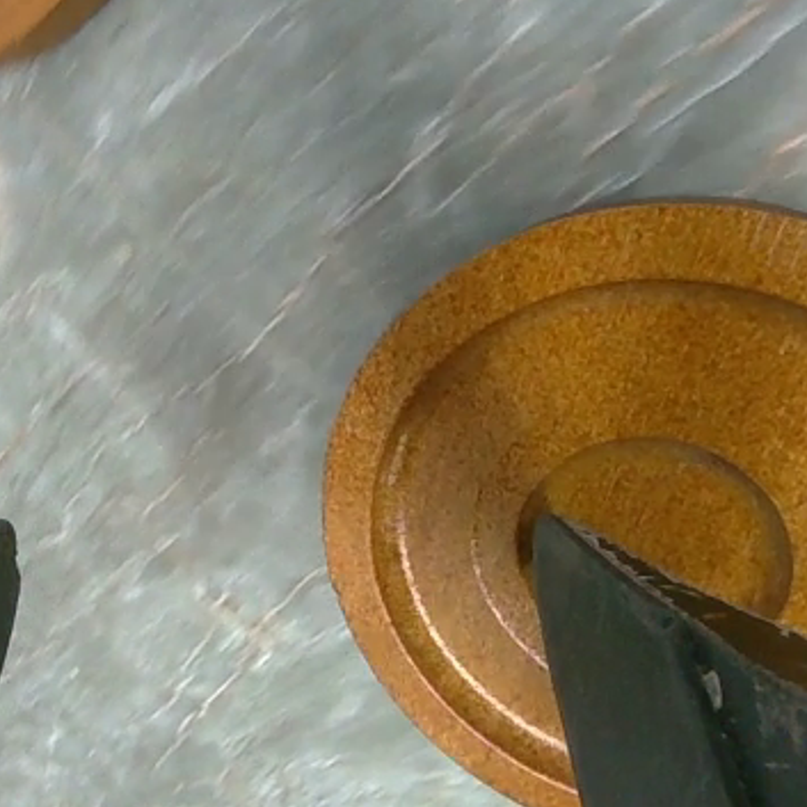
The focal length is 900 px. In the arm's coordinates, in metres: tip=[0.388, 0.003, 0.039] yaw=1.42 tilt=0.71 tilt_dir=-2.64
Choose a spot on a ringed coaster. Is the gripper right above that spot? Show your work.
Ringed coaster: pixel (732, 387)
Spot straight below the gripper: (315, 513)
Error right in the picture ≈ 0.064 m
Error up in the picture ≈ 0.031 m
Picture right, in the arm's axes = (cos(yaw), sin(yaw)) = (cos(1.42), sin(1.42)) = (0.150, 0.989)
Picture up, in the arm's axes = (-sin(yaw), cos(yaw)) = (-0.989, 0.150)
Move = error right · picture right + error up · picture up = 0.064 · (0.150, 0.989) + 0.031 · (-0.989, 0.150) = (-0.021, 0.068) m
New position = tip + move = (0.388, 0.003) + (-0.021, 0.068) = (0.367, 0.071) m
Length of the move = √((-0.021)² + 0.068²) = 0.071 m
Lined up (within 0.02 m)? 0.071 ≥ 0.02, so no
